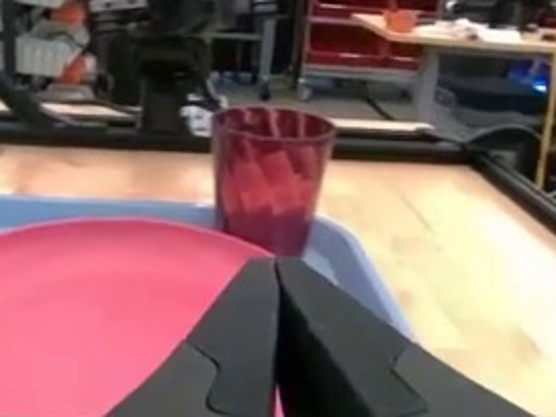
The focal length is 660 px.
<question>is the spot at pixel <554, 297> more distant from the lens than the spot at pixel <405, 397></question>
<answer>yes</answer>
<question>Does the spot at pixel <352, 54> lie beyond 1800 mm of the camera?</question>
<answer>yes</answer>
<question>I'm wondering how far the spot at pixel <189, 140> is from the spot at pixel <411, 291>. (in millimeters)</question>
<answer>About 334 mm apart.</answer>
